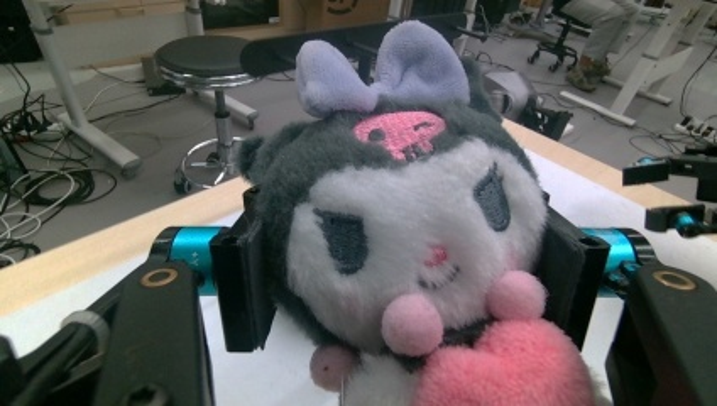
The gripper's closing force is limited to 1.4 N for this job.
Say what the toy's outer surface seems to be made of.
Soft, fuzzy plush fabric

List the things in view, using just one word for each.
Toy, gripper, table, stool, cables, floor, person

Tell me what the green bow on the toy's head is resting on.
The bow on the toy's head is light purple rather than green, and it rests on dark grey plush fabric.

Which sits further from the lens, pixel [92, 24] or the plush toy @ [398, 229]?
pixel [92, 24]

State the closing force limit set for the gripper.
The gripper's closing force limit is 1.4 N.

